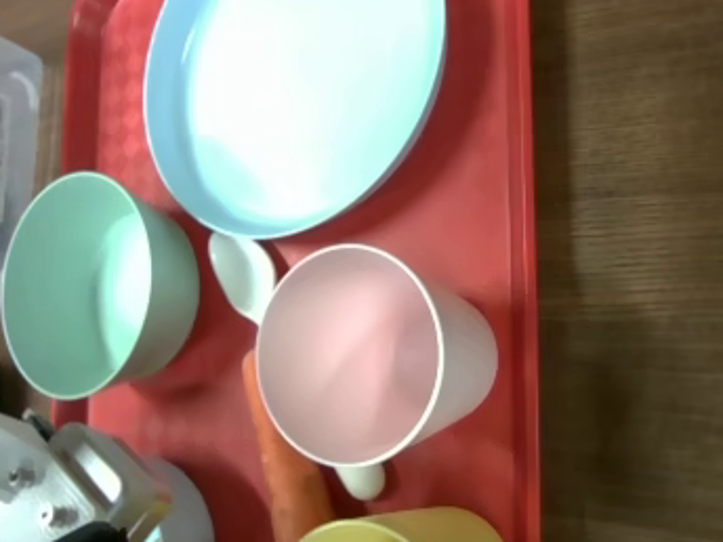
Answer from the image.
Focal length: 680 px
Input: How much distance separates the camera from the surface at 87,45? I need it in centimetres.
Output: 45.9
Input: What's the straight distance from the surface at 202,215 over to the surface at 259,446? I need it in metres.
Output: 0.124
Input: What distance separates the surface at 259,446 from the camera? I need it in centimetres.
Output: 35.6
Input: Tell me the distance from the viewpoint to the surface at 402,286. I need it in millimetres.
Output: 280
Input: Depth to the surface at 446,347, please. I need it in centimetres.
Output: 22.4
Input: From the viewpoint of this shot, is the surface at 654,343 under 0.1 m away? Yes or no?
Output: no
